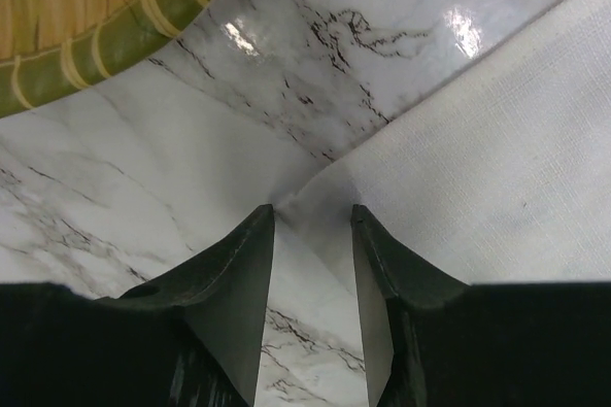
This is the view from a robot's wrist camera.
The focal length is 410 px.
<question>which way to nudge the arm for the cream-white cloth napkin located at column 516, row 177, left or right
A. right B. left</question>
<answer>A.</answer>
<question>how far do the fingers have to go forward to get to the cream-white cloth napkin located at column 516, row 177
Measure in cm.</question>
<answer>0.5 centimetres</answer>
